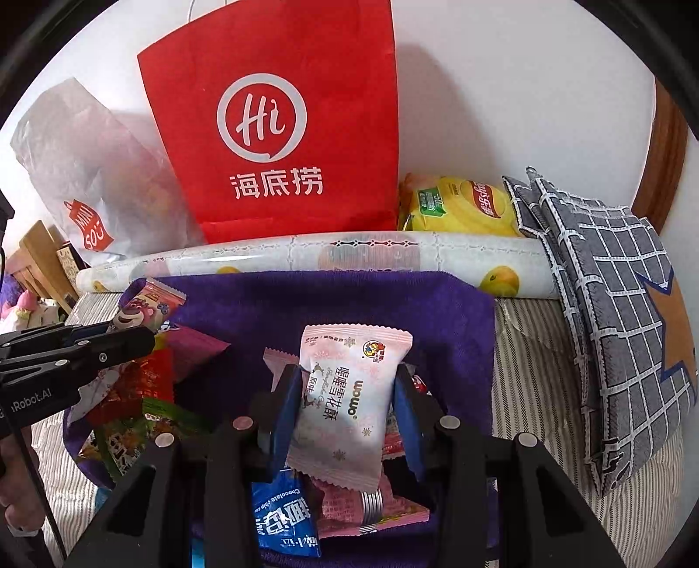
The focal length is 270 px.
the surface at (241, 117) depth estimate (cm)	17
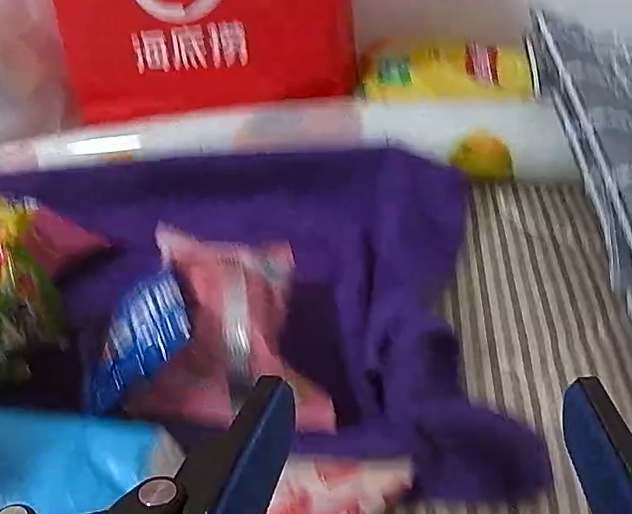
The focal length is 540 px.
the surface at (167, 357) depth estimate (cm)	18
